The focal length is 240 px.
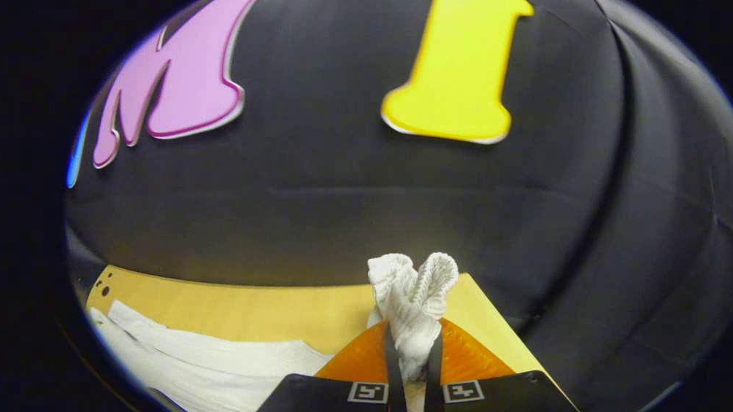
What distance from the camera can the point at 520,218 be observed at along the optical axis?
0.383 m

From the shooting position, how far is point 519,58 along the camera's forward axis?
8.68 inches

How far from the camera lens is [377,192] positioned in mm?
328

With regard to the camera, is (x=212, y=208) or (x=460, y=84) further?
(x=212, y=208)

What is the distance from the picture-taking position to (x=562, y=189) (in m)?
0.353

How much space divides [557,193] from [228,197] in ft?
1.951

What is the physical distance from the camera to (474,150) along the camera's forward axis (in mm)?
301

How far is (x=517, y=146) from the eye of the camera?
30.2 cm

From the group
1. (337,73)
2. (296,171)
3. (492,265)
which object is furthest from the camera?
(492,265)

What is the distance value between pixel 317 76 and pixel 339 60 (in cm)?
3.3

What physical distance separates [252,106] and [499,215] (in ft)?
1.443

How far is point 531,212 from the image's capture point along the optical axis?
1.236 ft

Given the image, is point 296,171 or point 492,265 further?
point 492,265

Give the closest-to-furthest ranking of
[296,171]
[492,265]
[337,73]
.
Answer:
1. [337,73]
2. [296,171]
3. [492,265]

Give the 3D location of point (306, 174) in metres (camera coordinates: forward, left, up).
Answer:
(0.303, 0.080, 0.047)

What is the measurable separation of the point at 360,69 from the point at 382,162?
0.460 ft

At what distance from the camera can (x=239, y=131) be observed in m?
0.256

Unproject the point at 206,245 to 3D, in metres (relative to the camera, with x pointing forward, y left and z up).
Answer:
(0.342, 0.290, -0.072)

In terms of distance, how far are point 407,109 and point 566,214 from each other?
0.434 meters

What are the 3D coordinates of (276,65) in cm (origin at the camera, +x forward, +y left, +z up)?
(21.4, 11.5, 18.7)

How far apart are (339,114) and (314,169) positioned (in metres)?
0.088

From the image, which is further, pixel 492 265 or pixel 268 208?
pixel 492 265

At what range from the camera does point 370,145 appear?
0.944 feet
